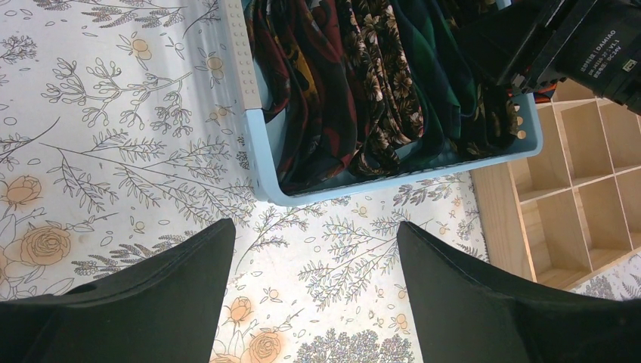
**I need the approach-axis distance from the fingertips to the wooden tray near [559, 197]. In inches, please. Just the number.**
6.8

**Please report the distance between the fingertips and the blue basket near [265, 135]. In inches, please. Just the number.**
3.2

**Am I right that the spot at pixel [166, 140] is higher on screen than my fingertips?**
Yep

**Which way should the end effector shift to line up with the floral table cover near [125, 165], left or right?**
left

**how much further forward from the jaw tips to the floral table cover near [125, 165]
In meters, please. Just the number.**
0.085

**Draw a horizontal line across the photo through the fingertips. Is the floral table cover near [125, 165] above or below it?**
Above

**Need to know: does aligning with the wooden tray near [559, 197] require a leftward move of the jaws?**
Nope

